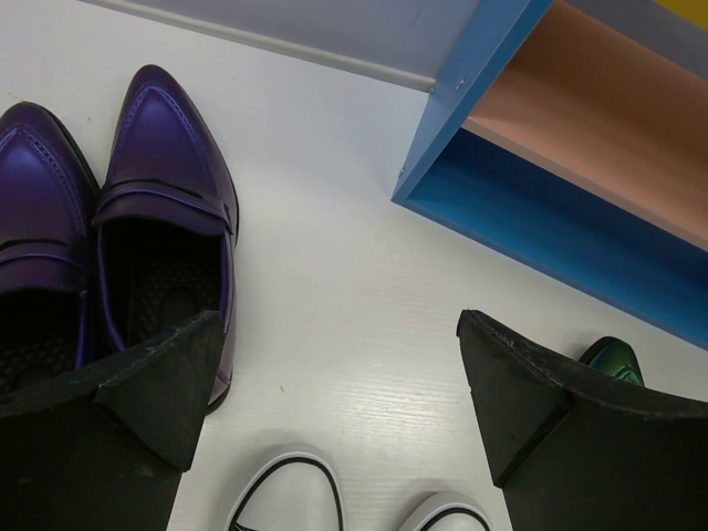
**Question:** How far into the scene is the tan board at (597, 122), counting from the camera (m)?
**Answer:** Its depth is about 0.363 m.

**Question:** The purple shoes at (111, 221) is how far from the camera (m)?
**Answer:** Somewhere near 0.290 m.

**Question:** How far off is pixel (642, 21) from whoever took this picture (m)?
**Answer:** About 0.414 m from the camera.

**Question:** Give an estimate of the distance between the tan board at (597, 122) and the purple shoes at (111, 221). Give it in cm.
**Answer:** approx 38.8 cm

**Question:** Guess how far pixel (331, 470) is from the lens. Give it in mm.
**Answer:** It's 310 mm away.

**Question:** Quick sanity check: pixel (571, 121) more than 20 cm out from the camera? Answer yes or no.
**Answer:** Yes.

